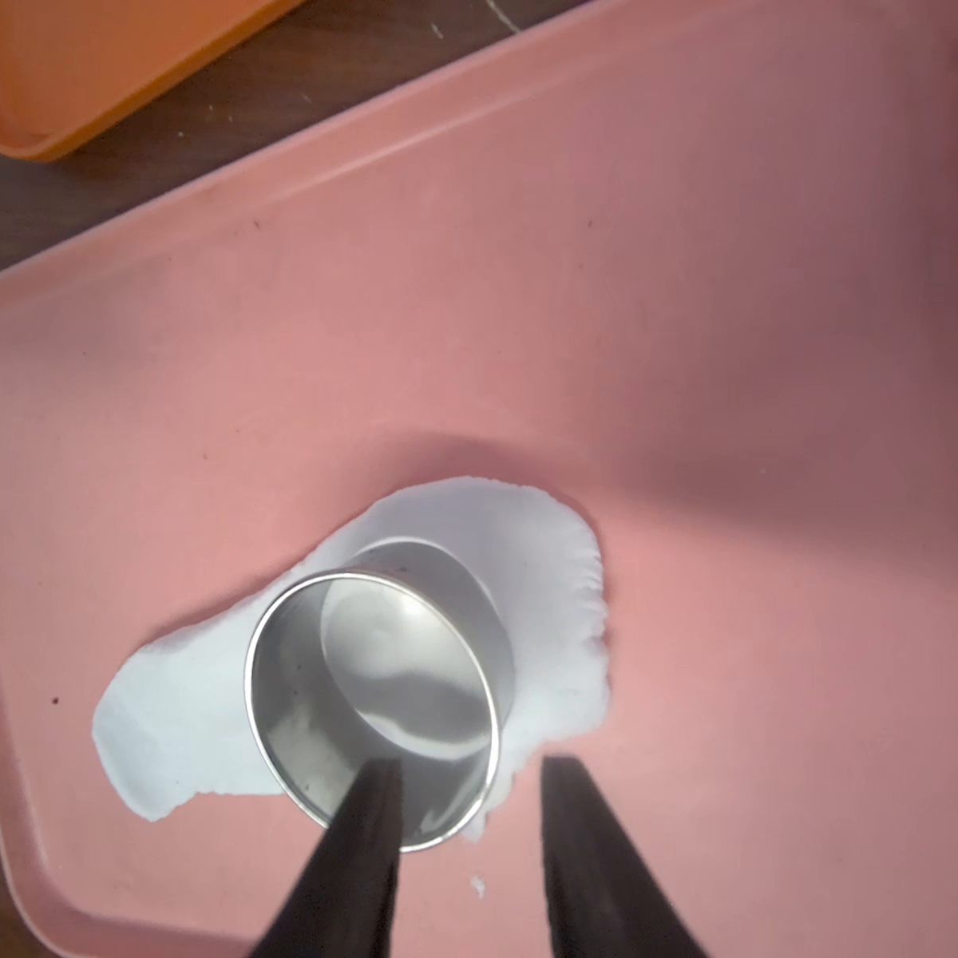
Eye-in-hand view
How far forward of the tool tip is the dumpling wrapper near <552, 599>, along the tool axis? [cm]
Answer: 7.1 cm
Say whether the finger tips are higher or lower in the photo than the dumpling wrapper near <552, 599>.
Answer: lower
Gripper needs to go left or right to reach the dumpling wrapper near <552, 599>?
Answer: right
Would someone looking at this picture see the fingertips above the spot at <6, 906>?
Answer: yes
